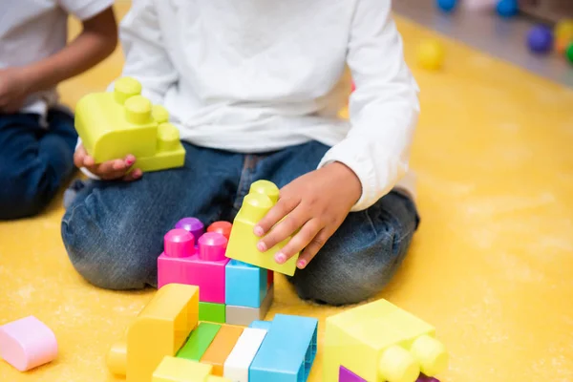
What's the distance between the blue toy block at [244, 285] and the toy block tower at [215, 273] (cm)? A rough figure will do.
3 cm.
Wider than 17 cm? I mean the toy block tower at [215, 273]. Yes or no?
No.
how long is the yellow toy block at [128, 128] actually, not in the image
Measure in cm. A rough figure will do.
11 cm.
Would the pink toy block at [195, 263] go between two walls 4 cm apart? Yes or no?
No.
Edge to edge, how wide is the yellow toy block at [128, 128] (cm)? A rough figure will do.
8 cm.
